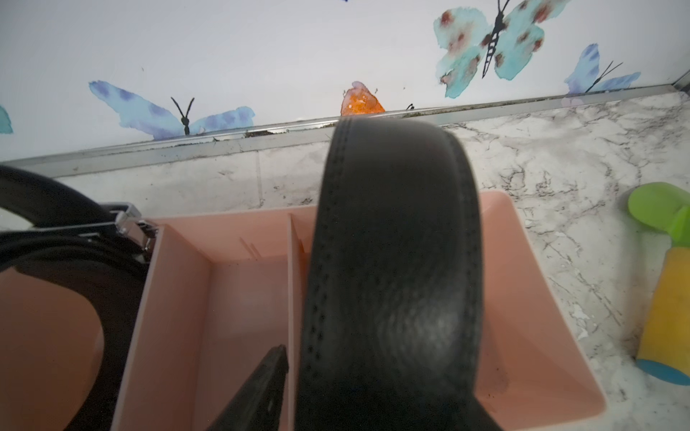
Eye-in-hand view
Prompt: the surface at [277, 393] further from lens than the surface at [280, 156]
Response: No.

Prompt: At what distance from the camera does the surface at [157, 89] appear? Report lengths in centimetres. Use a full sentence.
Response: The estimated depth of the surface at [157, 89] from the camera is 23.8cm.

Prompt: Give me the depth of the surface at [204, 104]. Report lengths in centimetres. Use a full sentence.
Response: From where the picture was taken, the surface at [204, 104] is about 26.0cm away.

Prompt: Let me know the depth of the surface at [201, 93]. Report lengths in centimetres. Use a full sentence.
Response: Along the camera's viewing axis, the surface at [201, 93] is 25.0cm out.

Prompt: Guess how far the surface at [257, 252] is from the lens. Report lengths in centimetres. Use a full sentence.
Response: In this image, the depth of the surface at [257, 252] is roughly 19.3cm.

